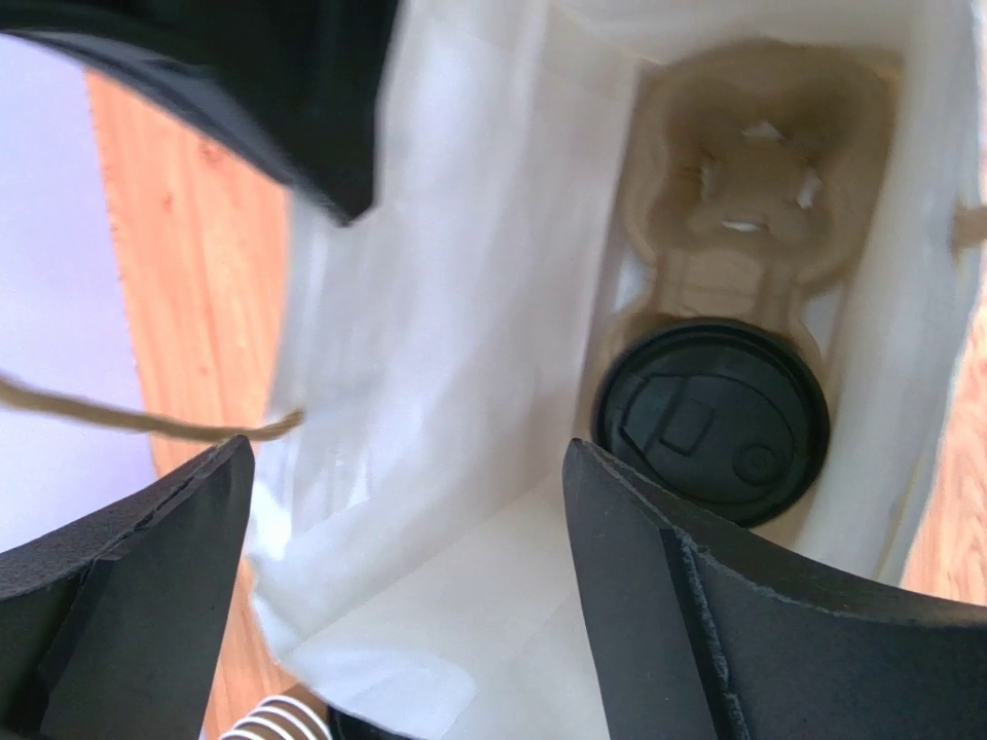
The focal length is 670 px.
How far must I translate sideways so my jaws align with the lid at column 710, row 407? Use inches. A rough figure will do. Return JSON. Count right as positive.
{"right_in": 5}
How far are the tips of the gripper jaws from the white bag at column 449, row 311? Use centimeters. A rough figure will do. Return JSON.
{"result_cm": 10}
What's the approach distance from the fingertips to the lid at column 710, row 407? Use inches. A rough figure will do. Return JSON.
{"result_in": 3}
